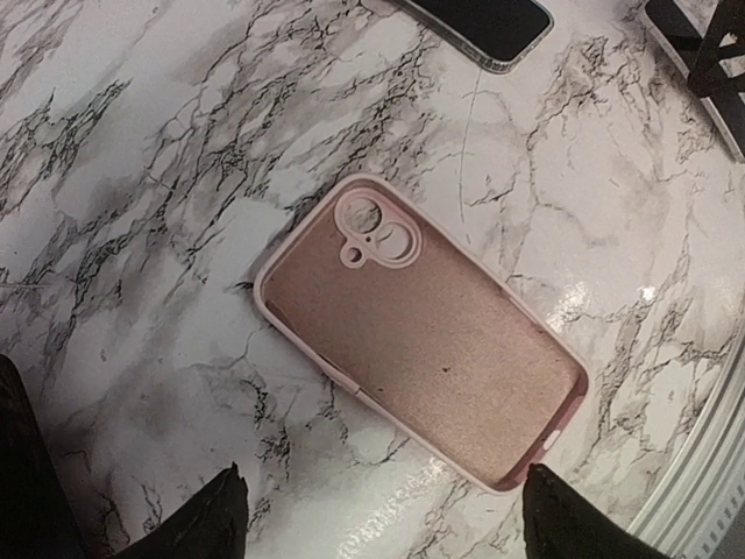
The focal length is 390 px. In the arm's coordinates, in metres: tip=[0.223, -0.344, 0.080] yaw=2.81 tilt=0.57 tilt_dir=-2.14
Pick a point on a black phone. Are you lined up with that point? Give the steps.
Black phone: pixel (495, 32)
Spot straight below the gripper: (359, 430)
Offset right in the image ≈ 0.076 m
Offset up in the image ≈ 0.206 m
Image right, in the arm's axes = (cos(yaw), sin(yaw)) = (cos(2.81), sin(2.81)) = (-0.946, 0.326)
Image up, in the arm's axes = (-sin(yaw), cos(yaw)) = (-0.326, -0.946)
Move = offset right × image right + offset up × image up = 0.076 × (-0.946, 0.326) + 0.206 × (-0.326, -0.946) = (-0.139, -0.170) m
Target = tip + move = (0.223, -0.344) + (-0.139, -0.170) = (0.084, -0.514) m
Length of the move = √((-0.139)² + (-0.170)²) = 0.220 m
Lined up (within 0.02 m)? 0.220 ≥ 0.02, so no
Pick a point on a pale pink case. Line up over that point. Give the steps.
Pale pink case: pixel (399, 315)
Spot straight below the gripper: (359, 430)
Offset right in the image ≈ 0.018 m
Offset up in the image ≈ 0.051 m
Image right, in the arm's axes = (cos(yaw), sin(yaw)) = (cos(2.81), sin(2.81)) = (-0.946, 0.326)
Image up, in the arm's axes = (-sin(yaw), cos(yaw)) = (-0.326, -0.946)
Move = offset right × image right + offset up × image up = 0.018 × (-0.946, 0.326) + 0.051 × (-0.326, -0.946) = (-0.034, -0.042) m
Target = tip + move = (0.223, -0.344) + (-0.034, -0.042) = (0.189, -0.386) m
Length of the move = √((-0.034)² + (-0.042)²) = 0.054 m
Already lined up (within 0.02 m)? 0.054 ≥ 0.02, so no
